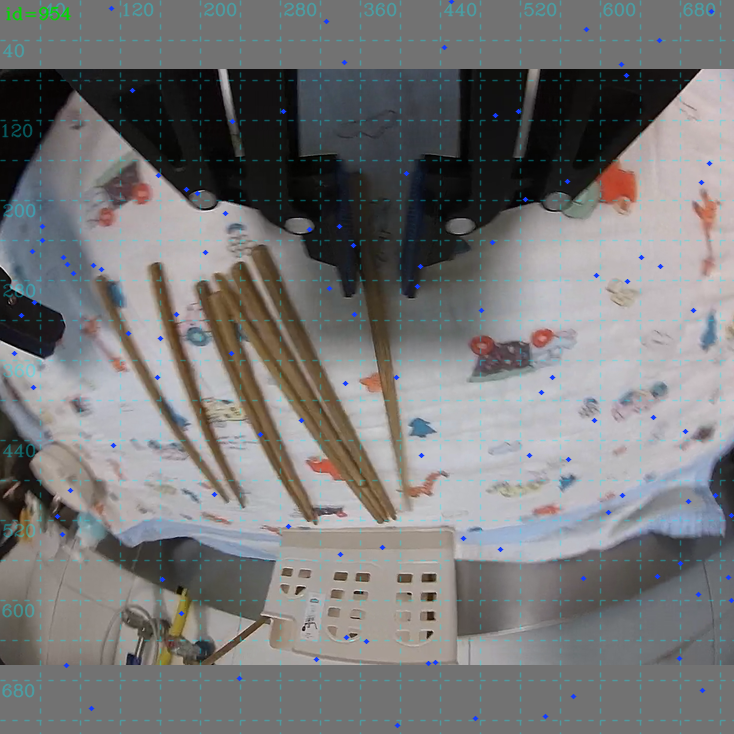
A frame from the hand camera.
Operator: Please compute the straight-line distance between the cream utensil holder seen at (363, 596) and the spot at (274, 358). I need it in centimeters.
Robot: ~22.8 centimeters
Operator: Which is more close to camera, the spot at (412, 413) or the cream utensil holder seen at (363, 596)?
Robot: the spot at (412, 413)
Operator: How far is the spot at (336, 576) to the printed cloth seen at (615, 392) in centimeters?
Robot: ~27.8 centimeters
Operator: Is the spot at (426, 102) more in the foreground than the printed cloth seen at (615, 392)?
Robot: yes
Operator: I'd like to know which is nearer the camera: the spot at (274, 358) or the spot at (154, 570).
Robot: the spot at (274, 358)
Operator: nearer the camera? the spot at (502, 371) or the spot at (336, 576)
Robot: the spot at (502, 371)
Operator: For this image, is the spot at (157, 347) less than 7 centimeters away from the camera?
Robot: no
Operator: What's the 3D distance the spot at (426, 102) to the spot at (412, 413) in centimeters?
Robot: ~14.9 centimeters
